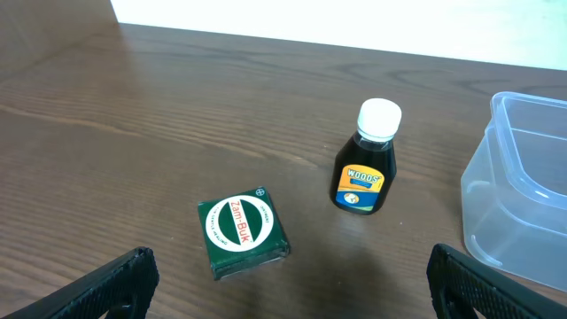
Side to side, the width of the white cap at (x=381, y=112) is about 3.0 cm.
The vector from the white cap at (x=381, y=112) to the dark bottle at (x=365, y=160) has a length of 4.3 cm.
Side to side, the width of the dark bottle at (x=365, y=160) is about 4.7 cm.
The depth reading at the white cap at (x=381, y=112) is 21.5 cm.
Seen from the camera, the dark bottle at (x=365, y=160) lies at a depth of 23.6 cm.
